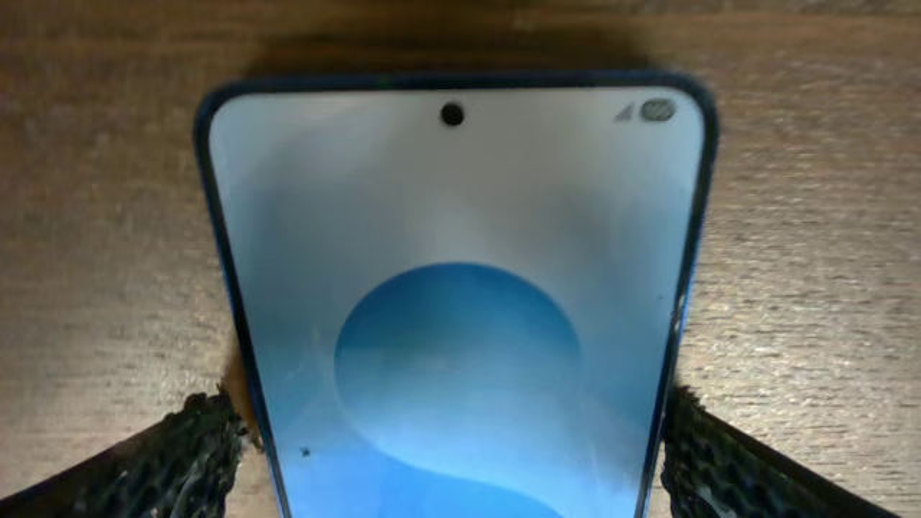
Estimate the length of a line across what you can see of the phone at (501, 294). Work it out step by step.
Real size ≈ 7.6 cm
Edges: (230, 294), (687, 294)
Apparent size = 687 − 230 = 457 px
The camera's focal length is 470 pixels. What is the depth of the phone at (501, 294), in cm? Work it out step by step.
Distance from the camera = focal length × real size / apparent size = 470 × 7.6 / 457 = 7.8 cm
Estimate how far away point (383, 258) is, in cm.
7.5
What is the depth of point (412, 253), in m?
0.074
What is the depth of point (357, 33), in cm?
7.0
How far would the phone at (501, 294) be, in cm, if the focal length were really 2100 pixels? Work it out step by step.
Distance from the camera = focal length × real size / apparent size = 2100 × 7.6 / 457 = 34.9 cm
